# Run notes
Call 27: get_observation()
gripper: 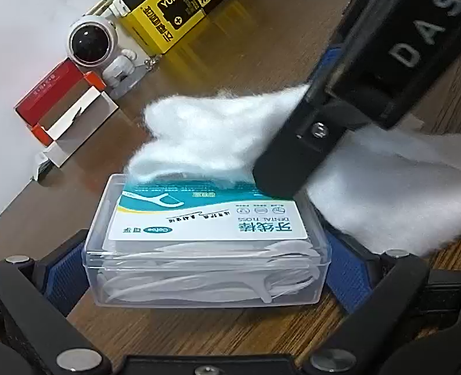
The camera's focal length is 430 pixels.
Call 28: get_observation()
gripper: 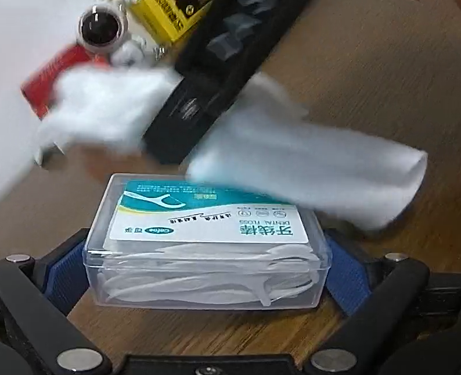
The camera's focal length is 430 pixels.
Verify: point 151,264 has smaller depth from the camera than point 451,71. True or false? true
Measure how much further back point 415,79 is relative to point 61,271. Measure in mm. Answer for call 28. 94 mm more distance.
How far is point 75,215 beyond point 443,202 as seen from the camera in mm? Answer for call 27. 228 mm farther.
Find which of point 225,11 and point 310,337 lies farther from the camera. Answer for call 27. That's point 225,11.
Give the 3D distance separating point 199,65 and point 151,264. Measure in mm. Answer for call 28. The distance is about 58 mm.
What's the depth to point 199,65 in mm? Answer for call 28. The depth is 116 mm.
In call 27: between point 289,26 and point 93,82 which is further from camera point 93,82
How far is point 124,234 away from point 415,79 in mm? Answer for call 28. About 170 mm, straight-line.
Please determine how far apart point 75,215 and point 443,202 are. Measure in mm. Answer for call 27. Somewhere around 310 mm.
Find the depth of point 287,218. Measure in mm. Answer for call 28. I'd estimate 139 mm.
